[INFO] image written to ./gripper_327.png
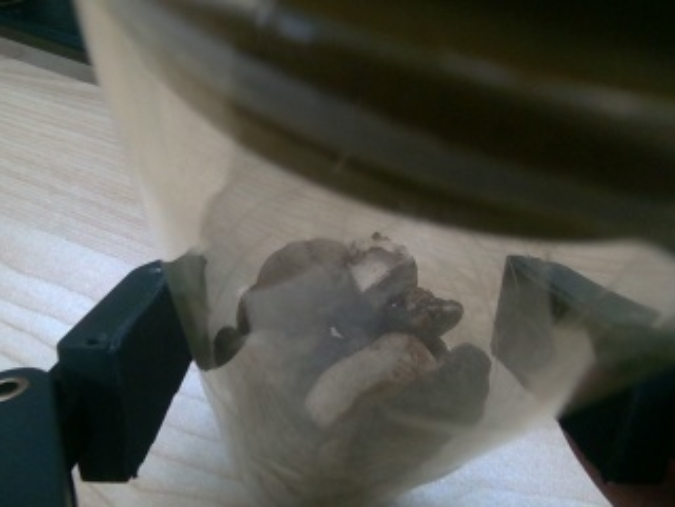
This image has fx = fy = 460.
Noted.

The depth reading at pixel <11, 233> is 17.5 centimeters.
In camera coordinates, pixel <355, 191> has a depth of 20.1 centimeters.
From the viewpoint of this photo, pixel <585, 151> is 20.0 centimeters away.
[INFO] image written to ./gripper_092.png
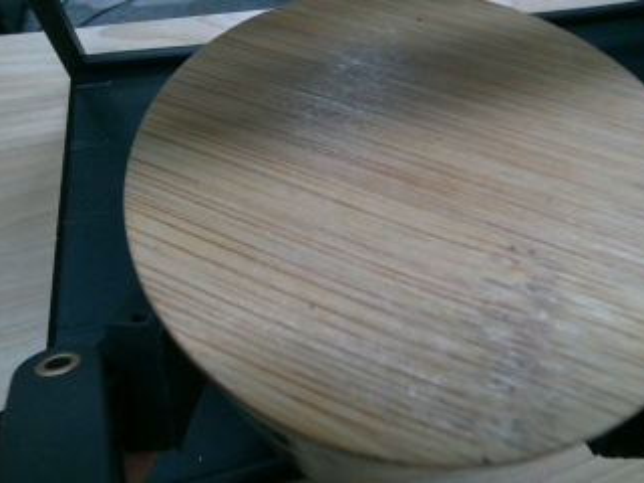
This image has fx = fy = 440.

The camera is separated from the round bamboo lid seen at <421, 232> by 6.3 centimeters.
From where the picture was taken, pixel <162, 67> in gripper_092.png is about 22.2 centimeters away.
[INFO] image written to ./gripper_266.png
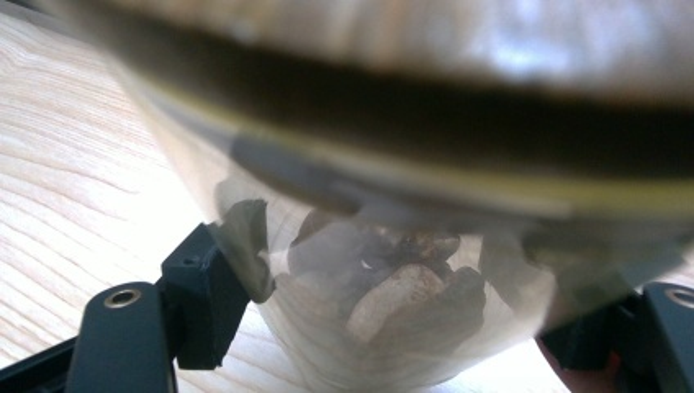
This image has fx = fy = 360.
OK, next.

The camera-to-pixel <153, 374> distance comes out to 4.9 centimeters.
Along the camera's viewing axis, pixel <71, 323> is 14.8 centimeters out.
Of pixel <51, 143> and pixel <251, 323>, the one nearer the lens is pixel <251, 323>.
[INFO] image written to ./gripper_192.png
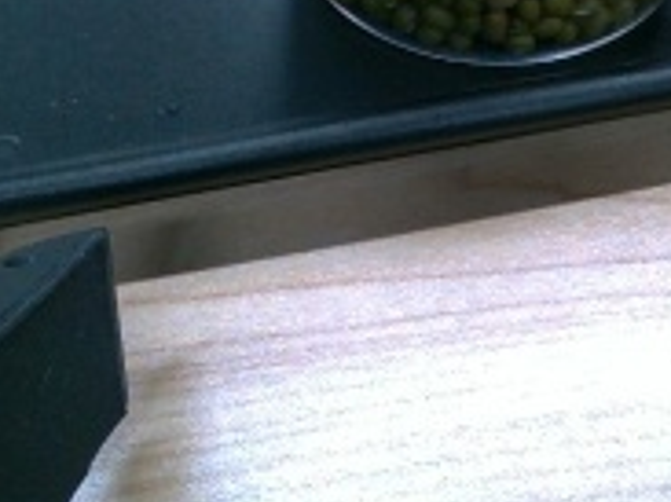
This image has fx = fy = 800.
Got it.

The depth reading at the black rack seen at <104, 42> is 12.5 centimeters.
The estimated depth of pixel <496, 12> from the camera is 10.8 centimeters.
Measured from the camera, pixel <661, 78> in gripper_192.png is 10.6 centimeters away.
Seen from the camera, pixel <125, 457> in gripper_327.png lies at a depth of 6.7 centimeters.
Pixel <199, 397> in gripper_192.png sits 10.9 centimeters from the camera.
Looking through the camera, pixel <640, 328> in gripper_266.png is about 6.4 centimeters away.
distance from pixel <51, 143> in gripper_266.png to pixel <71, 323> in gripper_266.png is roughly 11.1 centimeters
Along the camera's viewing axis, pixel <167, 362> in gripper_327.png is 8.1 centimeters out.
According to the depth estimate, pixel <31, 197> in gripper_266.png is 18.1 centimeters from the camera.
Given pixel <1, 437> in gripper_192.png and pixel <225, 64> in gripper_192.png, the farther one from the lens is pixel <225, 64> in gripper_192.png.
